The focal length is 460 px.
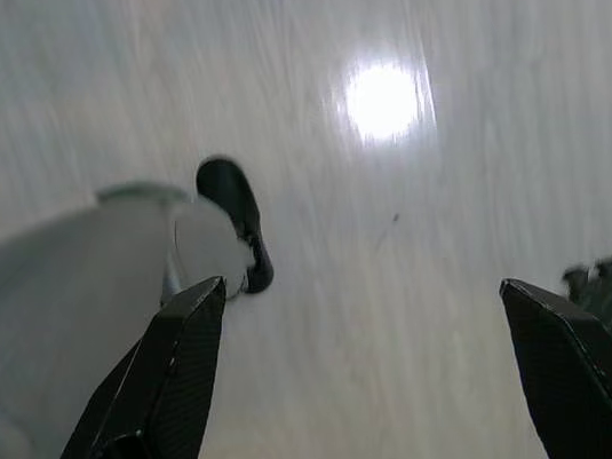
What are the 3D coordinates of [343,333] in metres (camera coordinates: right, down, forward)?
(0.054, 0.147, 0.655)

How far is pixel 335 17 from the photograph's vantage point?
1.966 ft

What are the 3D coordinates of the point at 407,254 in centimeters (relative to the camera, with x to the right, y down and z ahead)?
(14.2, 3.5, 64.1)

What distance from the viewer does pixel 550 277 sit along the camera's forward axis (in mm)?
648

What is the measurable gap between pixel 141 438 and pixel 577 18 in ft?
2.36

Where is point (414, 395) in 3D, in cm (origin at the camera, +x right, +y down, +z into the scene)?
(15.8, 24.1, 66.5)

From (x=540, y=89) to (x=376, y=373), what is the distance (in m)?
0.45

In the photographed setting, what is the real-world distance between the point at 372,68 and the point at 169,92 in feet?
0.87

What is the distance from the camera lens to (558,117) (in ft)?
2.01

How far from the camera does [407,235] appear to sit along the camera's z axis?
638 mm

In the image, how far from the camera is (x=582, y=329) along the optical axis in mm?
81

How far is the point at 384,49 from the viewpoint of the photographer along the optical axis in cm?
60.4

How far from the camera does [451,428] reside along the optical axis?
2.197 feet

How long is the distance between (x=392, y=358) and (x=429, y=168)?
0.27 meters

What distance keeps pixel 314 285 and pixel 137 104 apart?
13.08 inches

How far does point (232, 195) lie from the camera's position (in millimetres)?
613

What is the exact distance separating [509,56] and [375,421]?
21.28 inches

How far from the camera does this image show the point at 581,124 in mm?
613
